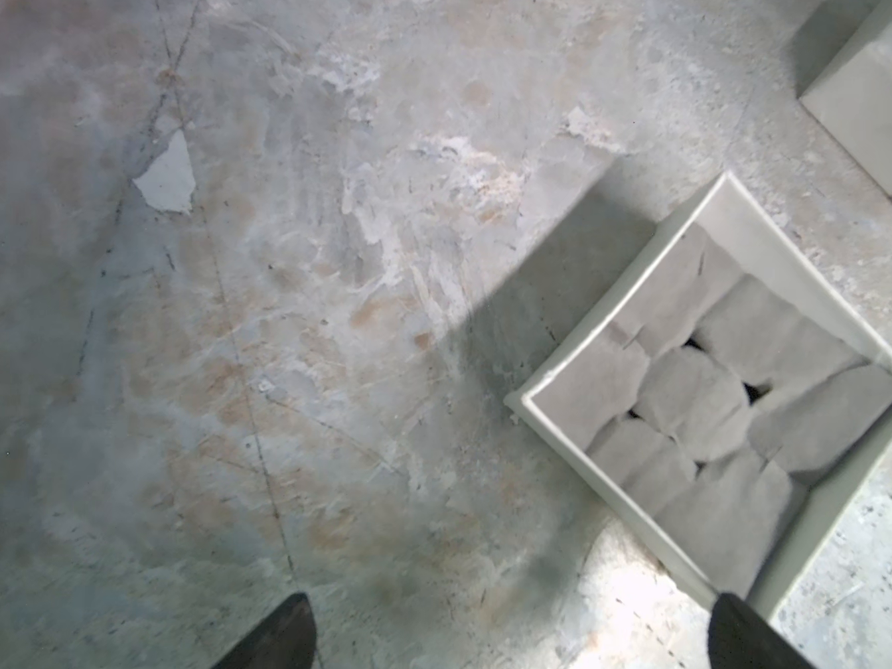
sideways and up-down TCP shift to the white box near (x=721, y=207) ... 0.052m to the right; 0.069m up.
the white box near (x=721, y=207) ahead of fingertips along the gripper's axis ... 0.052m.
